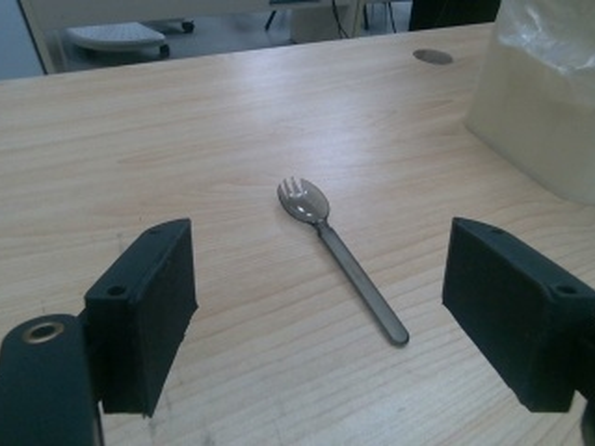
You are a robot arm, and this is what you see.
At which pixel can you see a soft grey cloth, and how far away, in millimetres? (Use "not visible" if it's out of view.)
not visible
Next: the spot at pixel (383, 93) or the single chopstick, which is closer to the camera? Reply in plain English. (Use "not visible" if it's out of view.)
not visible
distance camera the spot at pixel (456, 426)
Reply in plain English.
I'd say 180 mm.
Find the spork. Give the pixel, then the depth in millimetres. (Use "not visible" if it's out of view.)
(337, 257), 239 mm
